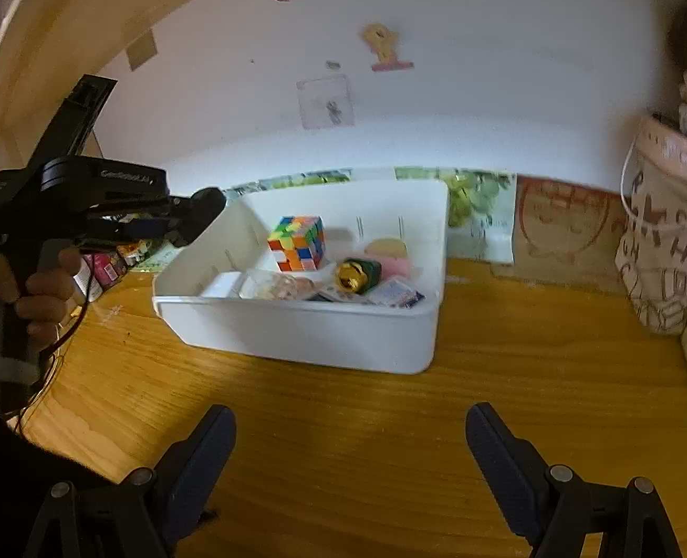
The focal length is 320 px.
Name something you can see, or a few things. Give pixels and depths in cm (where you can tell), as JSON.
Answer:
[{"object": "bin", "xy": [305, 328], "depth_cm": 26.4}, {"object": "patterned bag", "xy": [684, 258]}]

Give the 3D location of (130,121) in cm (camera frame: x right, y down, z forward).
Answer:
(-41.2, -32.3, 48.0)

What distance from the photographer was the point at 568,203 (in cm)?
33.6

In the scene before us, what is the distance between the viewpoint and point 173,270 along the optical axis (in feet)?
1.180

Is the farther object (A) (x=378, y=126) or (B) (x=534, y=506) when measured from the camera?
(A) (x=378, y=126)

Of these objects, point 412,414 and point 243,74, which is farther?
point 243,74

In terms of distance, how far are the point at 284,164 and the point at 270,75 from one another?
0.453 feet

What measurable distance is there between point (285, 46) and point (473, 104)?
0.244m

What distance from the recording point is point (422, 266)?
390 mm

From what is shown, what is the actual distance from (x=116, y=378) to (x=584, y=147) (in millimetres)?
656

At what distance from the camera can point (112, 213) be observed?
0.177 metres

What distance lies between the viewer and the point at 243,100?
406 mm

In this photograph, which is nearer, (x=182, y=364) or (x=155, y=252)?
(x=182, y=364)

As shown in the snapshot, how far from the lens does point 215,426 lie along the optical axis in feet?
0.288

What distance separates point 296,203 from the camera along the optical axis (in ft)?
1.537

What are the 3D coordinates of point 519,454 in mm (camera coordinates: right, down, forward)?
(49, 47, 71)

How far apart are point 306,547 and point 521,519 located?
0.182m

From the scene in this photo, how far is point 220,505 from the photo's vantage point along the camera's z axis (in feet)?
0.653
